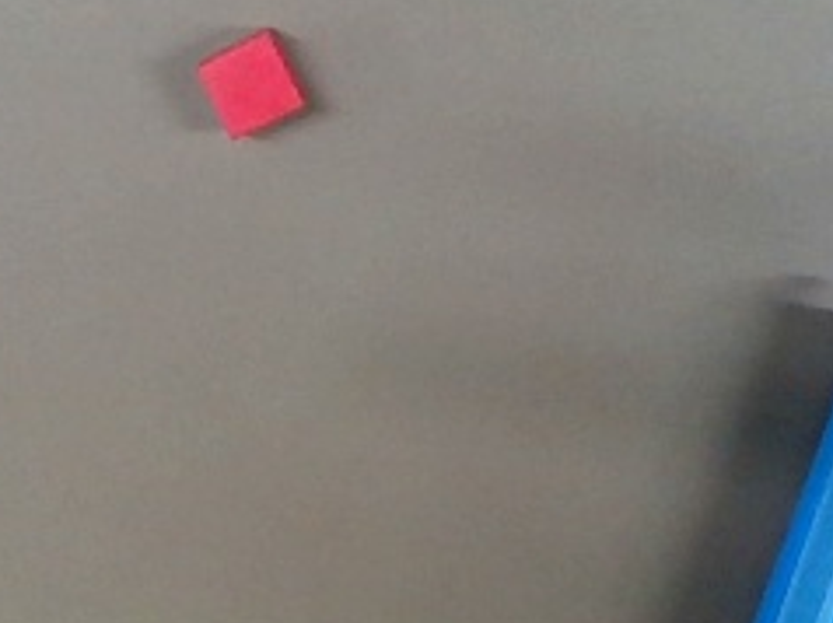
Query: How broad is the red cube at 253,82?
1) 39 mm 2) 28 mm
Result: 1
